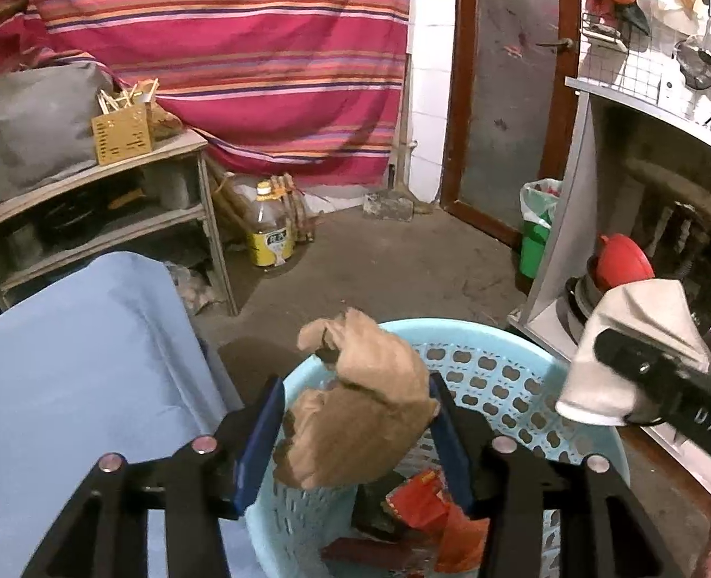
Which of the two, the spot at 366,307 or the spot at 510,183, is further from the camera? The spot at 510,183.
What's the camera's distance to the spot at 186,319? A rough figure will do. 0.33 m.
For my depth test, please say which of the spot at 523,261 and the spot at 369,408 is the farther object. The spot at 523,261.
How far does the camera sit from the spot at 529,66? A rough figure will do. 1.01 m.
